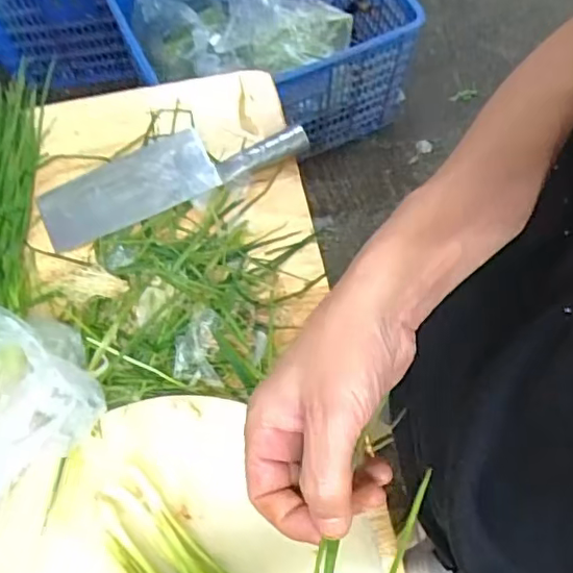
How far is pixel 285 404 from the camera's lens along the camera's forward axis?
306mm

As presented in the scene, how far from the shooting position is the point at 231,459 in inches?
23.17

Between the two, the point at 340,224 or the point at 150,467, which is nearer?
the point at 150,467

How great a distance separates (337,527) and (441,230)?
15.8 cm

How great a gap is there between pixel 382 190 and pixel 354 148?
133 mm

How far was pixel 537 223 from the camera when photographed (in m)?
0.356

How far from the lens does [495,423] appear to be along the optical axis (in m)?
0.365

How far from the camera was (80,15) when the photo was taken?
4.793ft

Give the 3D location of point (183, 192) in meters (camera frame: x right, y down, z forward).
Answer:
(-0.120, -0.110, 0.715)

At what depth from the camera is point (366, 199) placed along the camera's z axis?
61.22 inches

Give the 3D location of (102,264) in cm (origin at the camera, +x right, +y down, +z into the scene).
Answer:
(-20.2, -2.5, 67.2)

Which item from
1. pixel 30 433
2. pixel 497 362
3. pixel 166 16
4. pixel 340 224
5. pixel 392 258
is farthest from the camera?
pixel 340 224

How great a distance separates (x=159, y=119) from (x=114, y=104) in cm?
6.2

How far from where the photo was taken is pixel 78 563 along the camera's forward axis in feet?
1.848

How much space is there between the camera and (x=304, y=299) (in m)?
0.679

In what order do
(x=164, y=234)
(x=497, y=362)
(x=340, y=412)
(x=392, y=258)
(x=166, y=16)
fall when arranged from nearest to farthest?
1. (x=340, y=412)
2. (x=392, y=258)
3. (x=497, y=362)
4. (x=164, y=234)
5. (x=166, y=16)

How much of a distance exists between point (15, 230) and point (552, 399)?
58.2 cm

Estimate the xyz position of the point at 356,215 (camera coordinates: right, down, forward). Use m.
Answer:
(0.177, -0.179, 1.537)

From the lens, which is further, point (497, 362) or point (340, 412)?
point (497, 362)

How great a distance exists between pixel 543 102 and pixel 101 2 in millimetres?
1350

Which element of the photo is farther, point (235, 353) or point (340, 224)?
point (340, 224)

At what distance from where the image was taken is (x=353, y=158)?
1.569m

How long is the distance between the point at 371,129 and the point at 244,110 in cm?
90.7
